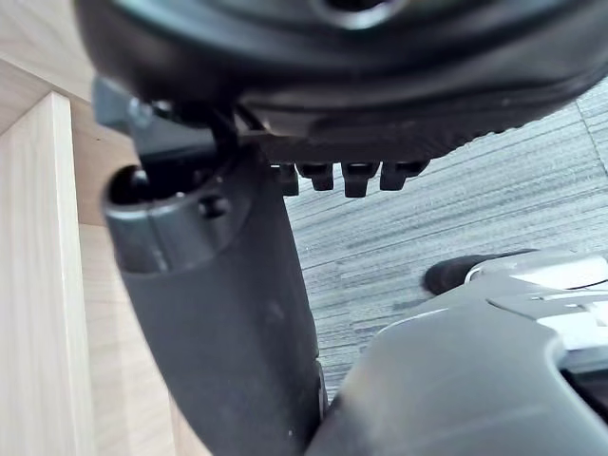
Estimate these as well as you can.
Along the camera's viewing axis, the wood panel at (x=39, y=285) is twenty-eight centimetres out.
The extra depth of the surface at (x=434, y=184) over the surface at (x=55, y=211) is thirty centimetres.
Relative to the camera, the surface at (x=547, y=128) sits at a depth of fifty-two centimetres.
